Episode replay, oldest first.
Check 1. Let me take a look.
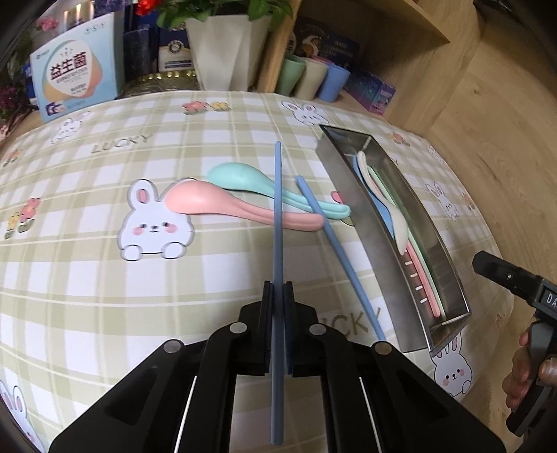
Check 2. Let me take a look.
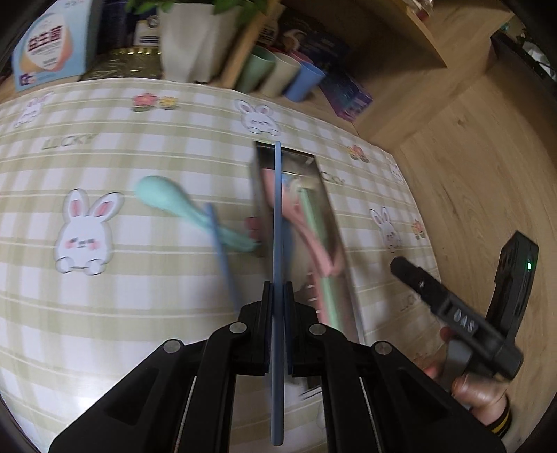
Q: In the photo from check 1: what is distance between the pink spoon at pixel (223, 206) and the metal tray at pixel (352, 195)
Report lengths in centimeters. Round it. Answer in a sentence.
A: The vector from the pink spoon at pixel (223, 206) to the metal tray at pixel (352, 195) has a length of 13 cm.
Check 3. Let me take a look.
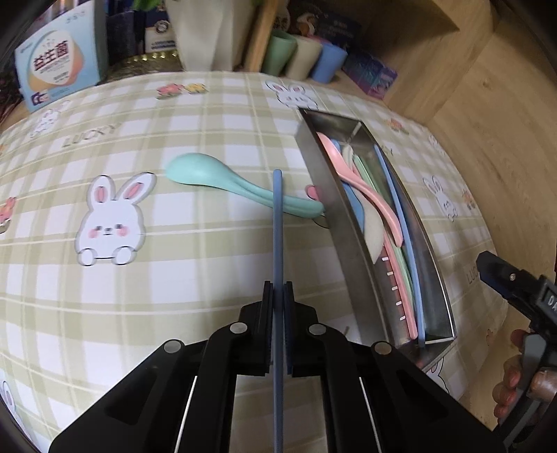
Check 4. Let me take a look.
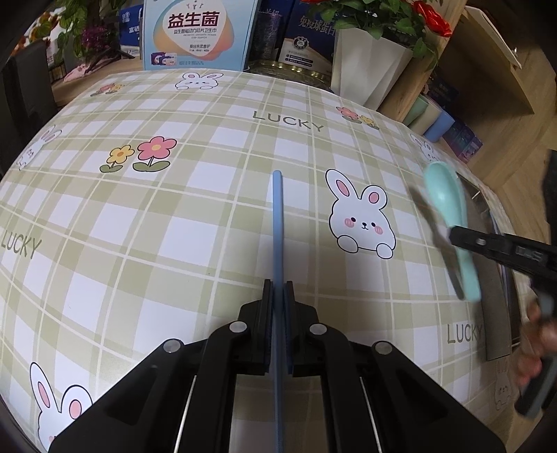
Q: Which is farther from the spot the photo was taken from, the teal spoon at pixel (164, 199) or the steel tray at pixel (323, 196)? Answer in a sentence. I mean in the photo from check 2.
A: Seen from the camera, of the teal spoon at pixel (164, 199) and the steel tray at pixel (323, 196) the further one is the steel tray.
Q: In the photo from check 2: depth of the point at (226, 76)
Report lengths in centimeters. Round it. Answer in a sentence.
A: Looking through the camera, the point at (226, 76) is about 32 cm away.
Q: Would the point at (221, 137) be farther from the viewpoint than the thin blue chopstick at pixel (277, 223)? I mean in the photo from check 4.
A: Yes.
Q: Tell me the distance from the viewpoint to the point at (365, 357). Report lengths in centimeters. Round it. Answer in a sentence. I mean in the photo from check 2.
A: The z-distance from the camera to the point at (365, 357) is 7 cm.
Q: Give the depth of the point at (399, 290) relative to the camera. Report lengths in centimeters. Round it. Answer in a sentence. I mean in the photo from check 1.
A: Measured from the camera, the point at (399, 290) is 16 cm away.
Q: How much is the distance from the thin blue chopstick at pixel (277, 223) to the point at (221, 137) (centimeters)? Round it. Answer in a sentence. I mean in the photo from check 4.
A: The point at (221, 137) lies at a distance from the thin blue chopstick at pixel (277, 223) of about 12 cm.
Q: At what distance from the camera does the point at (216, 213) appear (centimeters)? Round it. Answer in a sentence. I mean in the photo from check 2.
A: The scene depth at the point at (216, 213) is 23 cm.
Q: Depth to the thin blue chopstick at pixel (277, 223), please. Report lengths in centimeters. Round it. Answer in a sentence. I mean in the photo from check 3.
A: The range from the camera to the thin blue chopstick at pixel (277, 223) is 16 cm.
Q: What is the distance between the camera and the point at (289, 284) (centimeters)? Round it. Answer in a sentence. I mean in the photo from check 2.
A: The point at (289, 284) lies at roughly 12 cm from the camera.
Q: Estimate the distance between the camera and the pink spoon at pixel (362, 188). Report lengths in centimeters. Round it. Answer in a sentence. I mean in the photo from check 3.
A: The camera sees the pink spoon at pixel (362, 188) at a depth of 20 cm.
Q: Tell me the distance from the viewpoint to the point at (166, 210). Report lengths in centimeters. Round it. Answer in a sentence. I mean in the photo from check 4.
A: As far as I can tell, the point at (166, 210) is 14 cm from the camera.
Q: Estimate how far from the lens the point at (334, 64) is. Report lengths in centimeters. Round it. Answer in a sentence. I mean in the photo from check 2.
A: From the lens, the point at (334, 64) is about 54 cm away.
